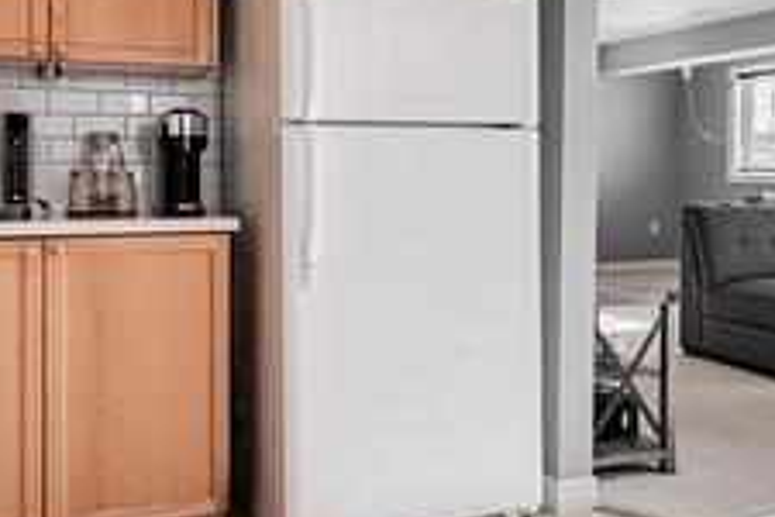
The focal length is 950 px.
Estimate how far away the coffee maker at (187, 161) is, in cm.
302.3
